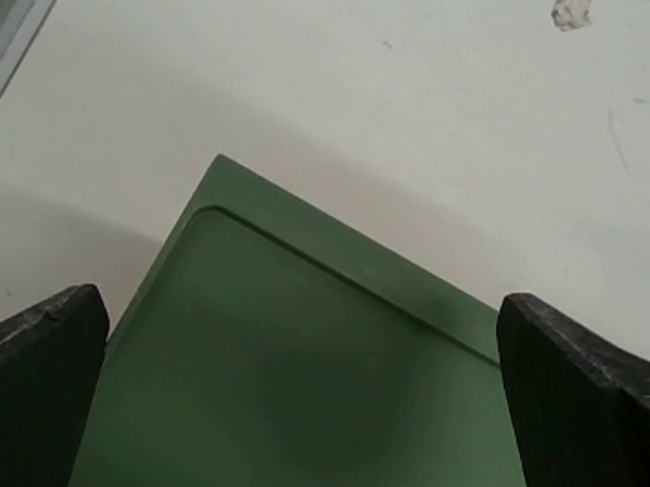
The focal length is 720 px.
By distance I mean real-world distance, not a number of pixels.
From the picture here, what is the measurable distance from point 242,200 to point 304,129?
0.795 ft

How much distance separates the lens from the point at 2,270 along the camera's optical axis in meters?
0.35

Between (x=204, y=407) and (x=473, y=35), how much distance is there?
0.33 metres

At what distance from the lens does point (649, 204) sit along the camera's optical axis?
435 millimetres

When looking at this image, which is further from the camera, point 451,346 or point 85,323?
point 451,346

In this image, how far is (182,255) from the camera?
15.7 centimetres

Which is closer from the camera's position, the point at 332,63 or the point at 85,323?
the point at 85,323

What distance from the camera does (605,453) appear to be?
93mm

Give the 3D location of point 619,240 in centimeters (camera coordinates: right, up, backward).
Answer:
(17.6, 0.2, -42.8)

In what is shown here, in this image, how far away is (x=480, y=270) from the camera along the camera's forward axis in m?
0.41

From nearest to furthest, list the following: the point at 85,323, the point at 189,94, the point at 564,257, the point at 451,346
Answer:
the point at 85,323
the point at 451,346
the point at 189,94
the point at 564,257

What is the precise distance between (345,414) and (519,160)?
0.29 metres

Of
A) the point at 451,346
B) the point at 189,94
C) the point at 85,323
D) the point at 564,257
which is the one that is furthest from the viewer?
the point at 564,257

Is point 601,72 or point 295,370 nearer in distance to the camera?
point 295,370

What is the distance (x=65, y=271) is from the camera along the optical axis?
0.36 metres

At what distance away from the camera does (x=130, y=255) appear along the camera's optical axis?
0.37 m

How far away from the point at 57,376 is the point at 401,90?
317 mm

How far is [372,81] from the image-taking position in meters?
0.41

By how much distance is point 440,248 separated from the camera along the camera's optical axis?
1.326 feet

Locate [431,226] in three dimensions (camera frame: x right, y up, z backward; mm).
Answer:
(60, 10, -405)

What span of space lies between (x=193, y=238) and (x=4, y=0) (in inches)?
12.44

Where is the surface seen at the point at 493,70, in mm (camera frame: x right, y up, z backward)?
(100, 103, -424)

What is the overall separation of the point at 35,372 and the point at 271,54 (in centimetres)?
30.7
